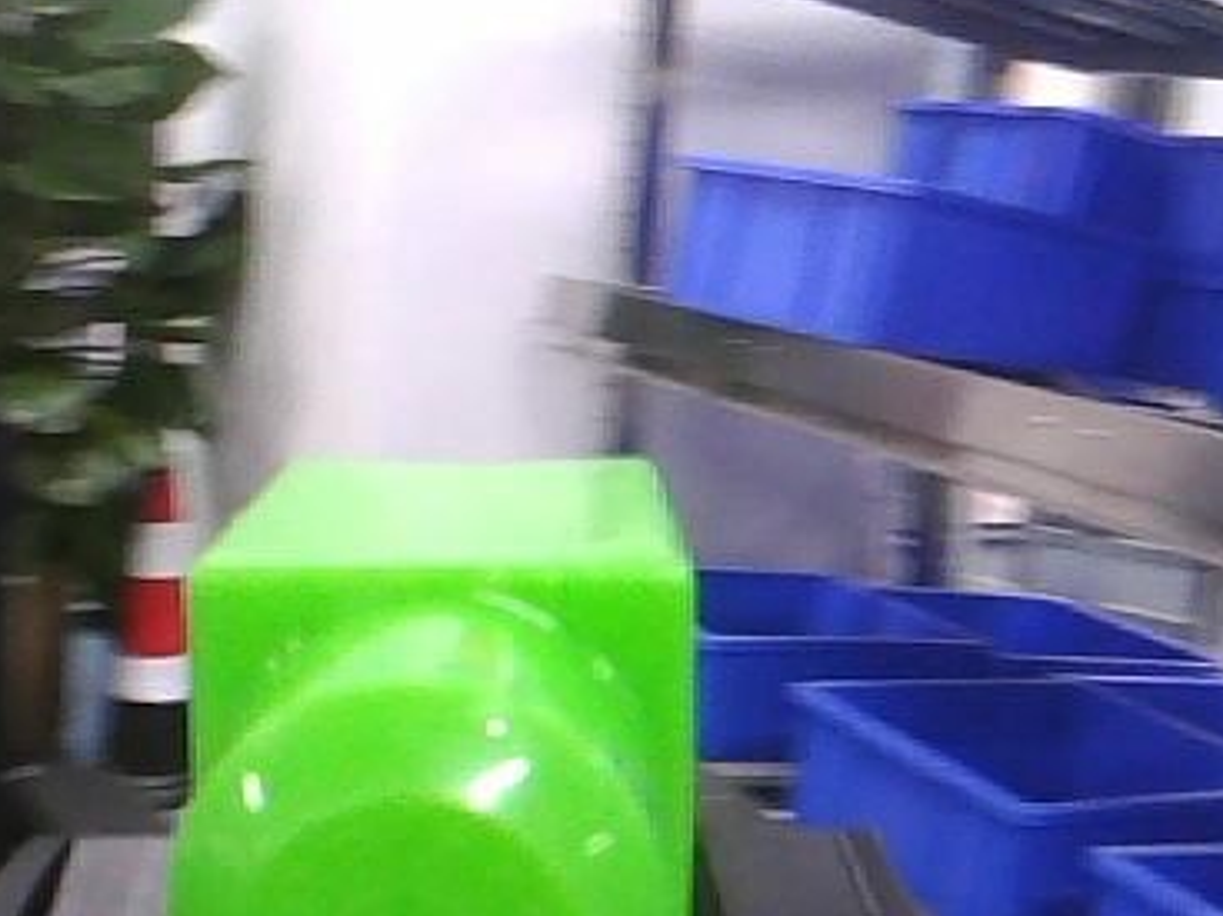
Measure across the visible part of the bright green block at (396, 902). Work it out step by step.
Physical span ≈ 2.7 cm
Edge pixels: (174, 902), (691, 902)
Apparent span = 691 − 174 = 517 px
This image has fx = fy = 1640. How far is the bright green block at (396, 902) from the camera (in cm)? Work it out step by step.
Distance from the camera = focal length × physical span ÷ apparent span = 1640 × 2.7 ÷ 517 = 8.6 cm
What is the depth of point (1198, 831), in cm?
171.7
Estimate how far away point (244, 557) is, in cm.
9.4
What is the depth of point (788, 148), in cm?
239.4
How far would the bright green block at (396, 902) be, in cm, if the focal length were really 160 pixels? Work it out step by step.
Distance from the camera = focal length × physical span ÷ apparent span = 160 × 2.7 ÷ 517 = 0.8 cm
